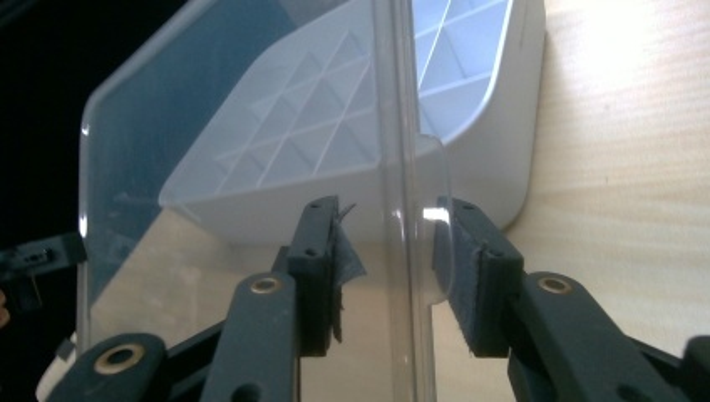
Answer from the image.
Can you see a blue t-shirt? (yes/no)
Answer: No
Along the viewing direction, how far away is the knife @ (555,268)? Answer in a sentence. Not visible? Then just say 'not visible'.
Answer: not visible
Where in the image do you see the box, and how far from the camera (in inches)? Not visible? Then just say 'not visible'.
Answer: (503,143), 6.7 inches
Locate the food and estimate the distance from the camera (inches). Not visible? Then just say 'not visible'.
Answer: not visible
